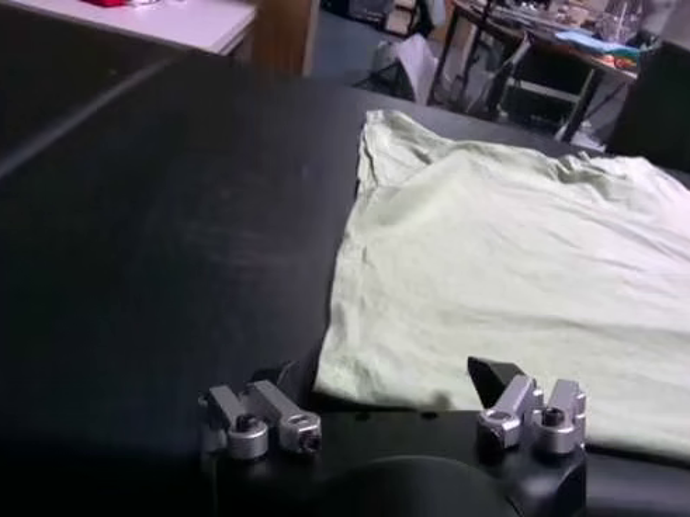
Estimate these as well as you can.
What's the camera depth reading for the surface at column 536, row 337?
A. 28.6 centimetres
B. 16.6 centimetres
A.
What is the depth value of the surface at column 610, row 405?
A. 11.8 centimetres
B. 53.3 centimetres
C. 25.1 centimetres
C.
how far is it the surface at column 228, row 45 to the surface at column 536, row 337
A. 108.8 centimetres
B. 74.2 centimetres
B.
Is the surface at column 531, row 34 nearer to the camera than the surface at column 18, row 329, or the other way round?
A. the surface at column 531, row 34
B. the surface at column 18, row 329
B.
Please tell me the depth of the surface at column 218, row 124 as seen from the camera.
A. 20.1 centimetres
B. 30.3 centimetres
C. 68.6 centimetres
D. 45.6 centimetres
D.
Estimate the true distance between the surface at column 610, row 405 and the surface at column 218, row 124.
A. 60.3 centimetres
B. 40.2 centimetres
C. 90.5 centimetres
B.
Camera-to-surface at column 228, row 45 range?
A. 161.2 centimetres
B. 80.7 centimetres
C. 322.2 centimetres
D. 40.4 centimetres
B.
How far away does the surface at column 193, row 101 sit from the point where this was shot?
A. 69.4 centimetres
B. 48.8 centimetres
B.
